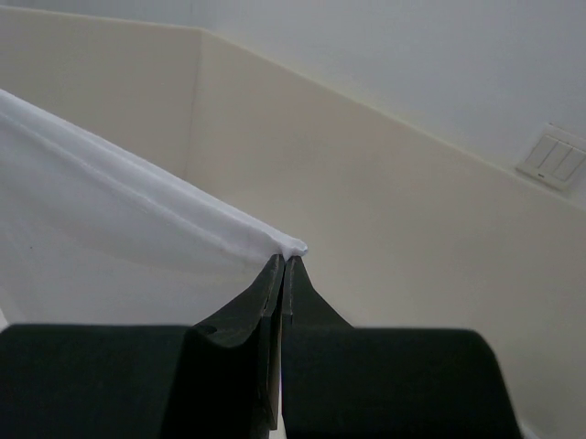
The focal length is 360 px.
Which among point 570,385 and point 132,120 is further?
point 132,120

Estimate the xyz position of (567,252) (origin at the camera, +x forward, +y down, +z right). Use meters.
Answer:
(0.588, 0.060, 0.440)

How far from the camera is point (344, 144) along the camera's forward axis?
77.5 centimetres

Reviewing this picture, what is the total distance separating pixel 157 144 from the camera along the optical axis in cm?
103.1

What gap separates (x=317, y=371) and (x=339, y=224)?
831 millimetres

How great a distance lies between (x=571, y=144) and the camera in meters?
0.56

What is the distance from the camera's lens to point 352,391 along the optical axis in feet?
0.10

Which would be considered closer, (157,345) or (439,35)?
(157,345)

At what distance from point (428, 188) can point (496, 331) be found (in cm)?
31.5

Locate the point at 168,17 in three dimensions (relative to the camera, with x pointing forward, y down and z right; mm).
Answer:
(958, -537, -356)

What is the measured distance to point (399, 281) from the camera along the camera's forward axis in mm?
806

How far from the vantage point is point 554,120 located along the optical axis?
22.04 inches

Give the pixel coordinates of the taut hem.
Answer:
(138, 196)

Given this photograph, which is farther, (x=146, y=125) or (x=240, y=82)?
(x=146, y=125)

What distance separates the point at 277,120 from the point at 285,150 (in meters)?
0.07

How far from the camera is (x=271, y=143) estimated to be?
90.3 centimetres

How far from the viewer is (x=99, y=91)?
2.701ft

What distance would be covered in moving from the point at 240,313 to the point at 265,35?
0.89 meters
